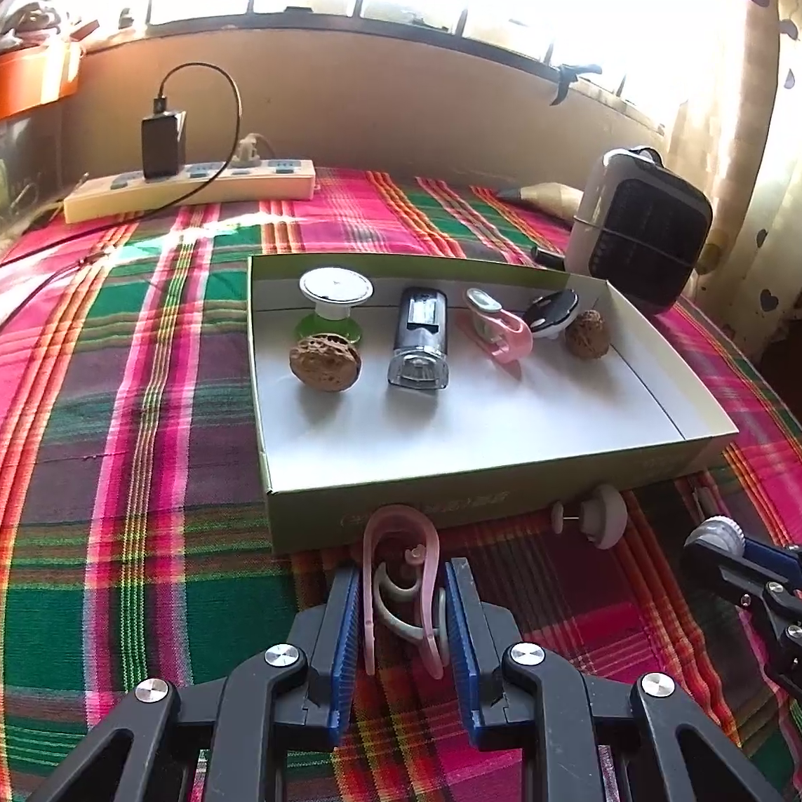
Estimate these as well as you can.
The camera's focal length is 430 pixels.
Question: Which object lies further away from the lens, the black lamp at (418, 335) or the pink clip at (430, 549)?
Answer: the black lamp

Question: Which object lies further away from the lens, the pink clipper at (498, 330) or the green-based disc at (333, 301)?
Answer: the pink clipper

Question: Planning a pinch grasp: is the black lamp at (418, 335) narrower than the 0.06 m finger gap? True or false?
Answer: true

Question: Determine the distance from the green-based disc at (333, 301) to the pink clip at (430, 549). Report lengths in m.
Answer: 0.119 m

